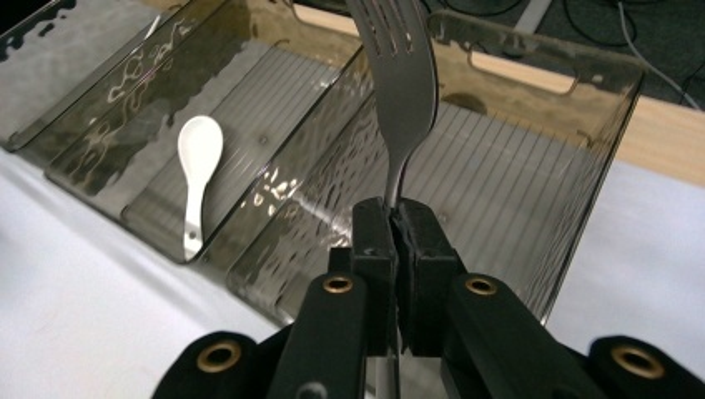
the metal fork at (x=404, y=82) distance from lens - 9.3 centimetres
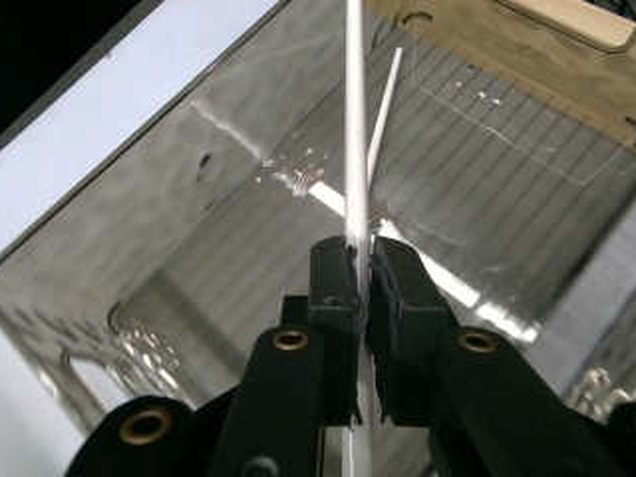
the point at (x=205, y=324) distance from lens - 21.7 centimetres
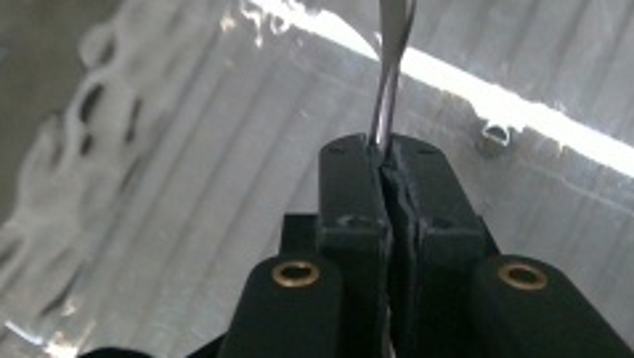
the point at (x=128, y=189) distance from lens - 14.6 centimetres
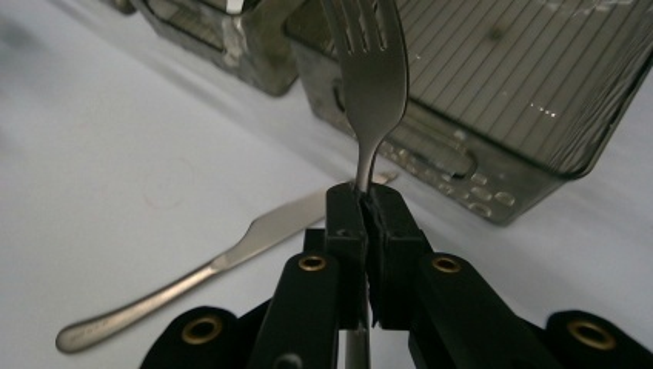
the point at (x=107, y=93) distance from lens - 28.1 centimetres
